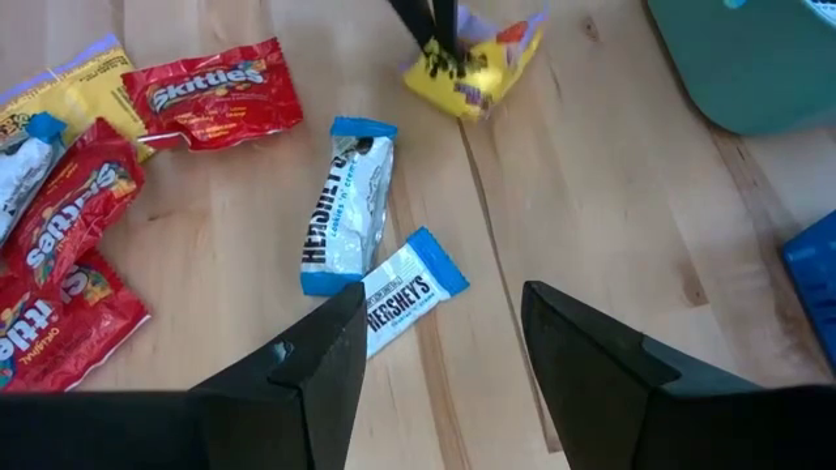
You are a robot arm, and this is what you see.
With respect to the fingers, the teal bin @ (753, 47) is located on the right.
The remaining forward travel before the fingers are even with the teal bin is 8.1cm.
In the gripper's camera frame, the direction toward the teal bin is up.
